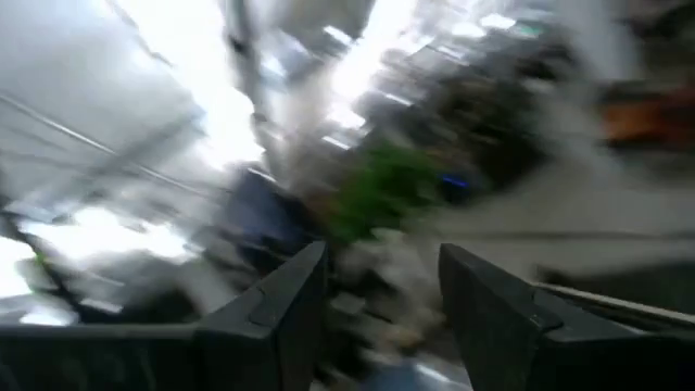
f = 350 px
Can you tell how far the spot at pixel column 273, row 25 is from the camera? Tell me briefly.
234 cm or so.
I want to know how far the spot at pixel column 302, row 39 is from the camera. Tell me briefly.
Around 239 cm.
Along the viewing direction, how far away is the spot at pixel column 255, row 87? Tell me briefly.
The depth is 239 cm.
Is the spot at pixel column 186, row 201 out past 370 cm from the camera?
No
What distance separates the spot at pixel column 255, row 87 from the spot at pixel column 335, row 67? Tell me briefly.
roughly 57 cm
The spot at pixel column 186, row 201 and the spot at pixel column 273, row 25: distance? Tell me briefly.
I'd say 141 cm.
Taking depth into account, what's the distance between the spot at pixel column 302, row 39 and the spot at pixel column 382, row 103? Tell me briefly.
Close to 70 cm.
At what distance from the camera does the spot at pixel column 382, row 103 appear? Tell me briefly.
The camera is 249 cm from the spot at pixel column 382, row 103.
